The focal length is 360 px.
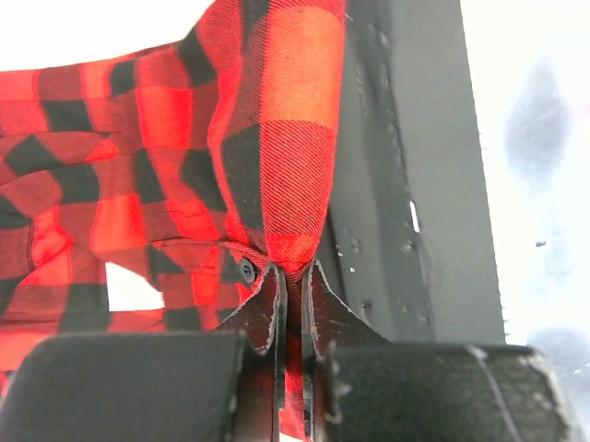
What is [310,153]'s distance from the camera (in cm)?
12.6

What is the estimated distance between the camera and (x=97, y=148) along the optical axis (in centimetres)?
28.9

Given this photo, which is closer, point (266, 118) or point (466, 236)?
point (266, 118)

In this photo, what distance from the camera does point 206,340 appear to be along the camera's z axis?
0.03 metres

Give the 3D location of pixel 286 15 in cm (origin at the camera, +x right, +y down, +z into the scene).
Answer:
(-0.5, -7.1, 12.3)

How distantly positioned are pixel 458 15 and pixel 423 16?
0.92 inches

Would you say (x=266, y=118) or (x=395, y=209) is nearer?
(x=266, y=118)

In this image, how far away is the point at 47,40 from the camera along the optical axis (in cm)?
27.4

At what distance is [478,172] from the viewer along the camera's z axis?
0.26m

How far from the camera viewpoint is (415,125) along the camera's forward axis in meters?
0.26

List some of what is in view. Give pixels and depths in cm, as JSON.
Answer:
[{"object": "cloth", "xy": [281, 175], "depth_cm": 12.5}]

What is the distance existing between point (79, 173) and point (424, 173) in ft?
0.89

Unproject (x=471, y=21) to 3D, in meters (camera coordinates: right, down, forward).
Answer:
(0.117, -0.137, 0.243)

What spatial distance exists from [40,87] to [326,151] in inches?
10.74

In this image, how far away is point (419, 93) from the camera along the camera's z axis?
254 mm

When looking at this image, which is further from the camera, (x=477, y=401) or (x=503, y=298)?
(x=503, y=298)

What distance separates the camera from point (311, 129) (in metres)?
0.13

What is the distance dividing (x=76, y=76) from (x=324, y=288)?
0.28 meters
